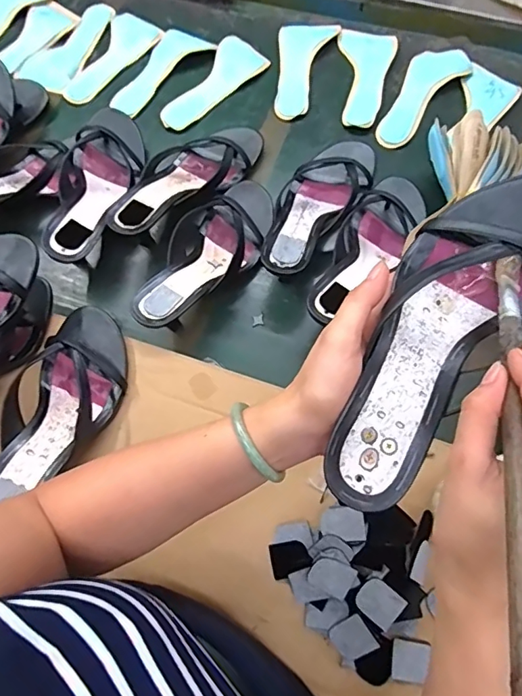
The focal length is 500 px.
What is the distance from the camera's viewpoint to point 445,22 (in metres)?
0.742

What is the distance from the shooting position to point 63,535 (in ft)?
1.100

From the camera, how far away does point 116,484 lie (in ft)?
1.111

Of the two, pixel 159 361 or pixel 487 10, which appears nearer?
pixel 159 361

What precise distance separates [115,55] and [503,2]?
57.8cm

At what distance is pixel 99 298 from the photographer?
0.613 m

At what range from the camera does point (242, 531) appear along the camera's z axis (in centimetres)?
47.1

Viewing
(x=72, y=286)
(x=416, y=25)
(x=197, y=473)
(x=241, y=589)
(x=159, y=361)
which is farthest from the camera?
(x=416, y=25)

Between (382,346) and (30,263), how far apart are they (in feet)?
1.182

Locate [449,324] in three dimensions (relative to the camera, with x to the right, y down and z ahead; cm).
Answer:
(12.7, -1.6, 33.6)

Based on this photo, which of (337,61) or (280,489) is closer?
(280,489)

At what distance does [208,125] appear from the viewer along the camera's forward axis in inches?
27.54

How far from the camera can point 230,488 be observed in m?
0.337

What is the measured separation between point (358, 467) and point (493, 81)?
632 mm

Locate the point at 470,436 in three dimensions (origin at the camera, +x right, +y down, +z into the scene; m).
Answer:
(0.108, 0.046, 0.257)

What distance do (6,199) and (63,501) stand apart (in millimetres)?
425

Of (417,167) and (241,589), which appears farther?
(417,167)

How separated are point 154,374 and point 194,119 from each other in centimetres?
39.1

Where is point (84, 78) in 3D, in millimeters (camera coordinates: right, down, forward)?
(-263, -402, 741)

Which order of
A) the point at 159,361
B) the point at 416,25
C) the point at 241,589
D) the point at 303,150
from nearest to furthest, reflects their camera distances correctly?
the point at 241,589
the point at 159,361
the point at 303,150
the point at 416,25

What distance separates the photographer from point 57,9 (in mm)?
806

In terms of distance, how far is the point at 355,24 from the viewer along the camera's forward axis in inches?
29.93

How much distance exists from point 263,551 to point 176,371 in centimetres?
20.0
